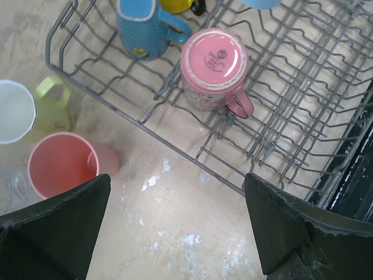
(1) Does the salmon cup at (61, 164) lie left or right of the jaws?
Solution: That's left.
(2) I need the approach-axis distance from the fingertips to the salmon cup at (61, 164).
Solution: That'd be 115 millimeters.
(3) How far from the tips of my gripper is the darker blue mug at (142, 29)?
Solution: 250 millimeters away.
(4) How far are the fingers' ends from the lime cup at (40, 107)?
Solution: 254 millimeters, roughly.
